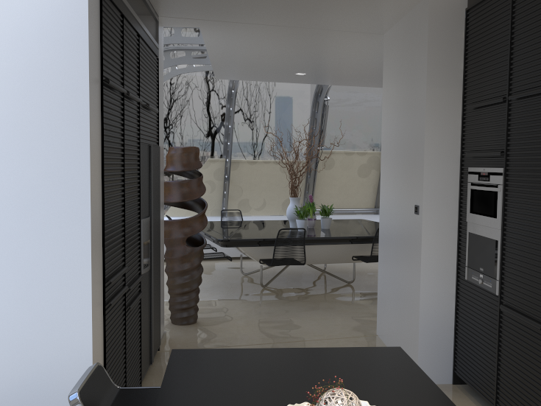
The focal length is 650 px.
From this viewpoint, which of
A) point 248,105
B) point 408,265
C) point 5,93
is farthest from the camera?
point 248,105

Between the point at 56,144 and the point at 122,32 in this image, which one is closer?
the point at 56,144

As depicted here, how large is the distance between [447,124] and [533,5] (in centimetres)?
124

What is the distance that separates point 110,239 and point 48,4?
1.26 m

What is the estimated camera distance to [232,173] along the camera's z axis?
1148cm

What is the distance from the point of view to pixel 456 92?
4812mm

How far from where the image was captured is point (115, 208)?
3.84 m

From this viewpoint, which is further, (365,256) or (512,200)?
(365,256)

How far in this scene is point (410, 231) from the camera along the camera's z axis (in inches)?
204

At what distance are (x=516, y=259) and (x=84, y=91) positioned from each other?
2.63 meters

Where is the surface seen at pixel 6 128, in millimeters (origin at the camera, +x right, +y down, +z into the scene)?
(-1267, -357, 3172)

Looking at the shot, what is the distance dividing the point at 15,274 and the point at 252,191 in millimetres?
8550

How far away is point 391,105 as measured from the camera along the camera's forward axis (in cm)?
591

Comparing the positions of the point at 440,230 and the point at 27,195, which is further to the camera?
the point at 440,230

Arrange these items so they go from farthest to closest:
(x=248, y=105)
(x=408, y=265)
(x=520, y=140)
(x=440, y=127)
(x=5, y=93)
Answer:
(x=248, y=105) → (x=408, y=265) → (x=440, y=127) → (x=520, y=140) → (x=5, y=93)

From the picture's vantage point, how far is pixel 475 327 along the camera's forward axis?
14.8 ft

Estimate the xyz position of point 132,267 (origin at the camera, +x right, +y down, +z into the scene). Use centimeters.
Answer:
(-93, 43, 440)

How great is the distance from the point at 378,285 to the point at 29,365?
383 cm

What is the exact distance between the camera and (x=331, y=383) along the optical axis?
2385mm

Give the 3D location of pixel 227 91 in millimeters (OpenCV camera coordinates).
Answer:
(-724, -1868, 10975)

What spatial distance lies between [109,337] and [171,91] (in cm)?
757

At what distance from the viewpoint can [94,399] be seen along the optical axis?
2.39 metres

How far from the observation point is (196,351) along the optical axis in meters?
2.79
